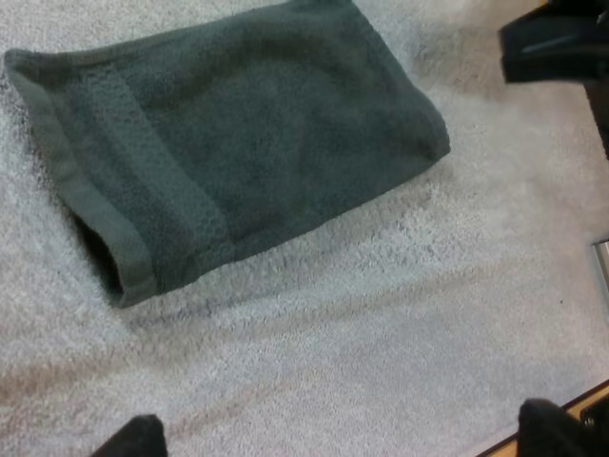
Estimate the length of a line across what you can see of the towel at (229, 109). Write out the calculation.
Actual span ≈ 14.3 cm
Edge pixels: (194, 26), (286, 240)
Span in the image = sqrt((286 - 194)^2 + (240 - 26)^2) = 233 px
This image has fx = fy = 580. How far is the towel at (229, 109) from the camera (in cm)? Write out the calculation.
Distance from the camera = focal length * actual span / span in the image = 580 * 14.3 / 233 = 35.6 cm
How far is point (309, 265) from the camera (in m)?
0.38
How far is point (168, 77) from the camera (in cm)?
33.8
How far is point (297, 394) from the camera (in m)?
0.36
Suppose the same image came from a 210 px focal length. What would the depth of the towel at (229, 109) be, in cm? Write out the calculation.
Distance from the camera = focal length * actual span / span in the image = 210 * 14.3 / 233 = 12.9 cm
